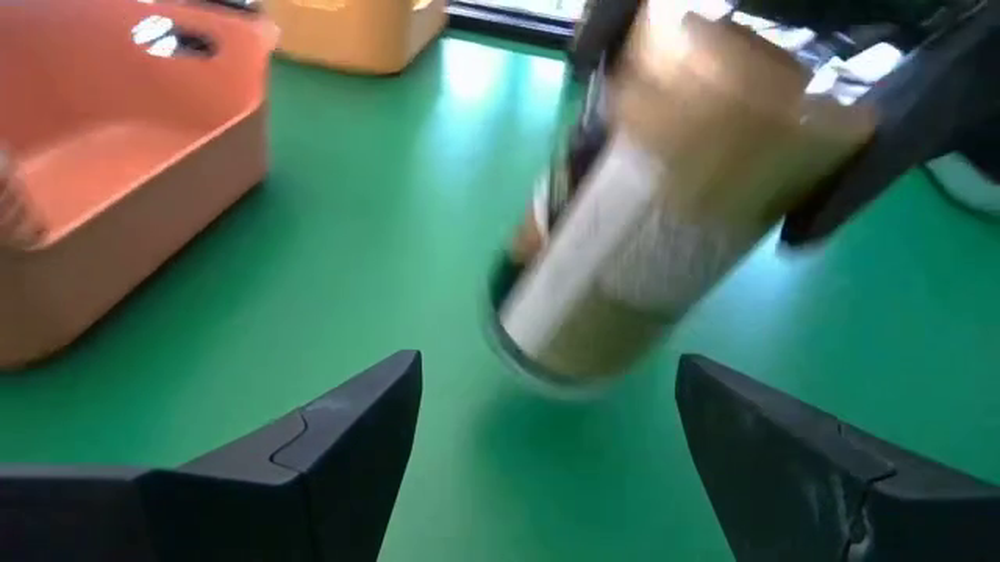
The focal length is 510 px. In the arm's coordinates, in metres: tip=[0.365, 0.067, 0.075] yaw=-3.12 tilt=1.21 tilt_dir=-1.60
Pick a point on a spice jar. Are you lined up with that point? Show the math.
Spice jar: at (641, 234)
Spot straight below the gripper: (509, 539)
Offset right in the picture: about 0.016 m
Offset up in the picture: about 0.018 m
Picture right, in the arm's axes = (cos(yaw), sin(yaw)) = (cos(-3.12), sin(-3.12)) = (-1.000, -0.022)
Picture up, in the arm's axes = (-sin(yaw), cos(yaw)) = (0.022, -1.000)
Move = offset right * picture right + offset up * picture up = 0.016 * (-1.000, -0.022) + 0.018 * (0.022, -1.000) = (-0.016, -0.018) m
New position = tip + move = (0.365, 0.067) + (-0.016, -0.018) = (0.349, 0.049) m
Distance to move = sqrt((-0.016)^2 + (-0.018)^2) = 0.024 m
Lined up (within 0.02 m)? 0.024 >= 0.02, so no
